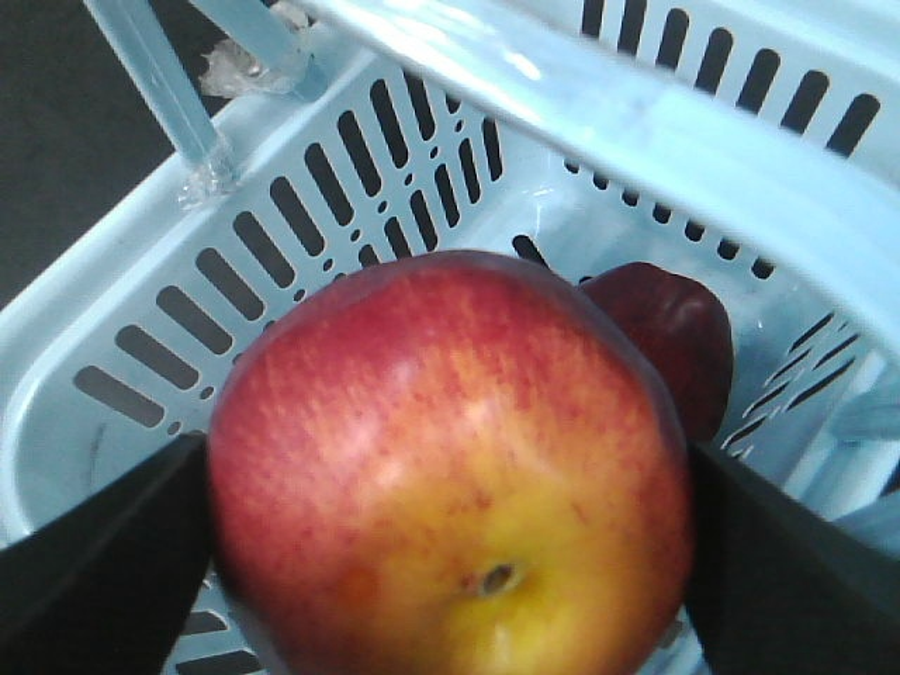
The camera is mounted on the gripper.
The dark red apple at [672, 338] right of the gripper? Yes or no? Yes
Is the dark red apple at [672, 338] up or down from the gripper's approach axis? Go down.
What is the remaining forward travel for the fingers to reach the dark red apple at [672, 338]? 12.3 centimeters from the fingertips.
